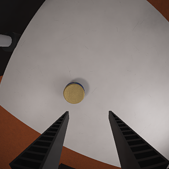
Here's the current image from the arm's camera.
From the can seen at <74, 93> to point <73, 29> it is 0.25 m.
The can seen at <74, 93> sits 0.45 m from the camera.
For point <73, 29> versus point <62, 165>, closer to the camera is point <73, 29>.
